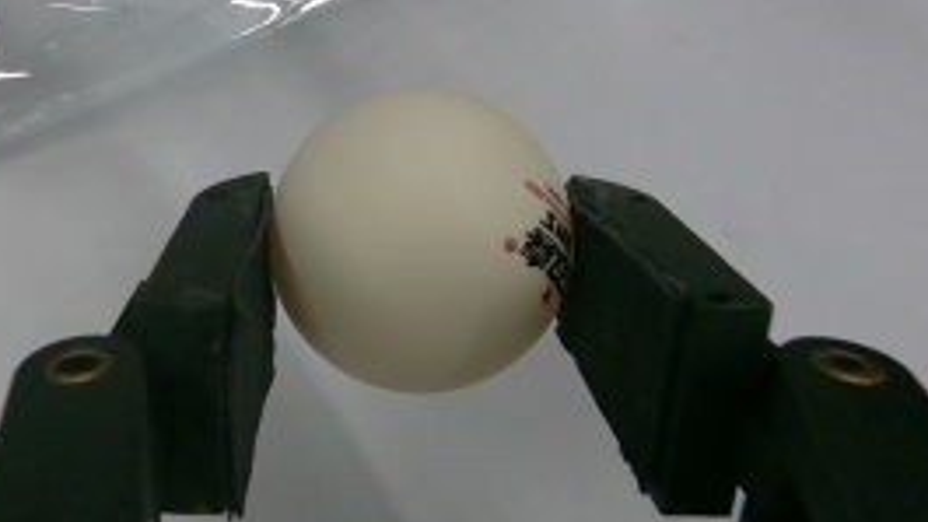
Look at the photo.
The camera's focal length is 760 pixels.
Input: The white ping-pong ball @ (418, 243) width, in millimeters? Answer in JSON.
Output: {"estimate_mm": 34}
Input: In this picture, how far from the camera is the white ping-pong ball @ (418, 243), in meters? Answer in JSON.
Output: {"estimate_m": 0.076}
